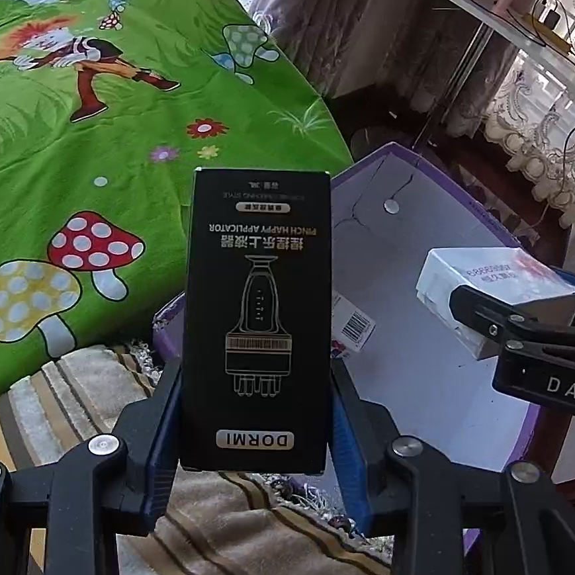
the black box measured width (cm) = 3.7
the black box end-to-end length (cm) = 7.9
